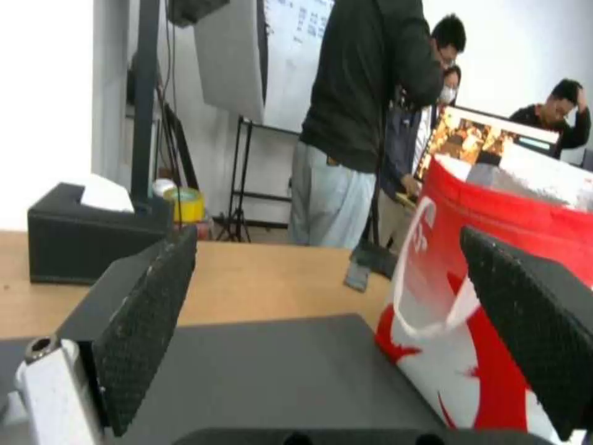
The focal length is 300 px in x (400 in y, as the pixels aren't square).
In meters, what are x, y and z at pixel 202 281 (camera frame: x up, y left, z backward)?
(-0.085, 0.181, -0.580)

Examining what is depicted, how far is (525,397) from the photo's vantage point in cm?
31.8

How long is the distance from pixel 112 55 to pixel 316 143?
709 mm

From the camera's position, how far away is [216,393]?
1.258ft

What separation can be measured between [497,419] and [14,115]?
80.2 cm

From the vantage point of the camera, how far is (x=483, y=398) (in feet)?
1.160

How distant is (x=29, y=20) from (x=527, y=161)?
86.6cm

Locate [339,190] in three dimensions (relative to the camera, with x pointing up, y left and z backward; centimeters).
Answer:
(9.4, -16.7, -116.9)

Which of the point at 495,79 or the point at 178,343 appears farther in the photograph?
the point at 495,79

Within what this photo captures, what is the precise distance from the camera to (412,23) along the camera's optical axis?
968 mm

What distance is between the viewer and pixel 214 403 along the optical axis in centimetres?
37.1

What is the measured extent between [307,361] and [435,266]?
0.714 feet

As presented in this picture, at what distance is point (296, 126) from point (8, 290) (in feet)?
7.534

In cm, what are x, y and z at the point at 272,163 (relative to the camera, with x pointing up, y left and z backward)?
(41.3, 21.9, -278.2)

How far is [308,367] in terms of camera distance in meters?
0.460

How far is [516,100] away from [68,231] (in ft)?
13.917

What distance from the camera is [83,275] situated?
1.565 ft

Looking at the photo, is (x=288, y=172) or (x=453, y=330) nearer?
(x=453, y=330)

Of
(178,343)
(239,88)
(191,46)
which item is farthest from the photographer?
(191,46)

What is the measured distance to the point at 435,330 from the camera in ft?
1.153

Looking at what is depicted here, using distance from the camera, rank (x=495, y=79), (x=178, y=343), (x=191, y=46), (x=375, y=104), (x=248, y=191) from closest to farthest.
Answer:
(x=178, y=343), (x=375, y=104), (x=191, y=46), (x=248, y=191), (x=495, y=79)

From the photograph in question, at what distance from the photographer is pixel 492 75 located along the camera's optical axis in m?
3.176

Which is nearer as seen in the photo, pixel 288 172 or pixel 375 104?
pixel 375 104
